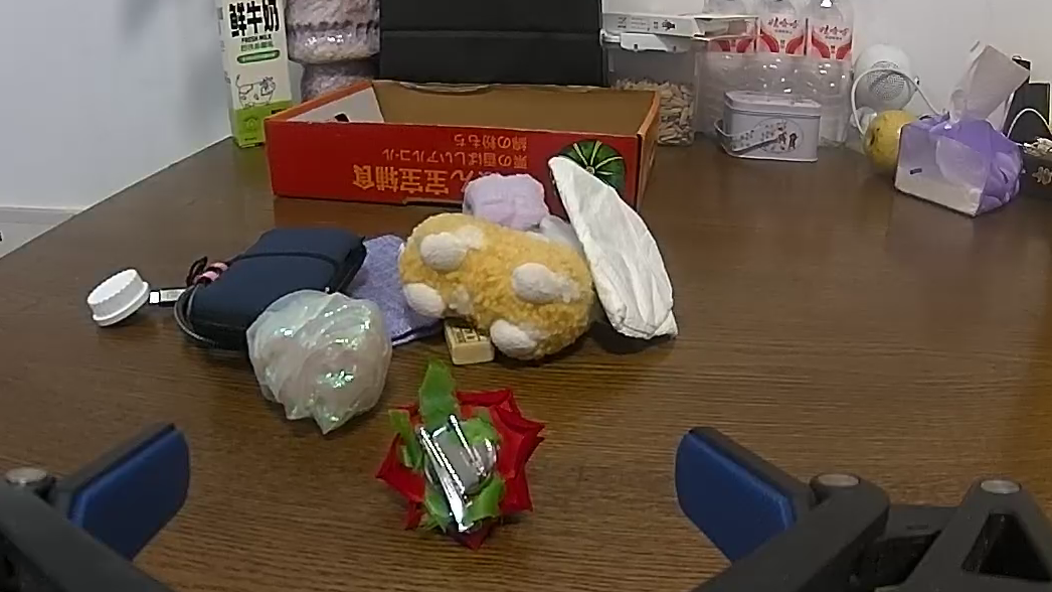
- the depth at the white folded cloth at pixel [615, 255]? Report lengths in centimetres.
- 39.0 cm
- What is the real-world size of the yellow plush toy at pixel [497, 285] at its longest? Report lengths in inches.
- 4.1 in
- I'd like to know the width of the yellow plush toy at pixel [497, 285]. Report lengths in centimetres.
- 5.6 cm
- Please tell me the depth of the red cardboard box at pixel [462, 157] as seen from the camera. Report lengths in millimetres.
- 587 mm
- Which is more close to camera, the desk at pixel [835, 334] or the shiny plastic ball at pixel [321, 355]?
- The shiny plastic ball
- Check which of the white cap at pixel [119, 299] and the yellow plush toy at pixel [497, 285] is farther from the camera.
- The white cap
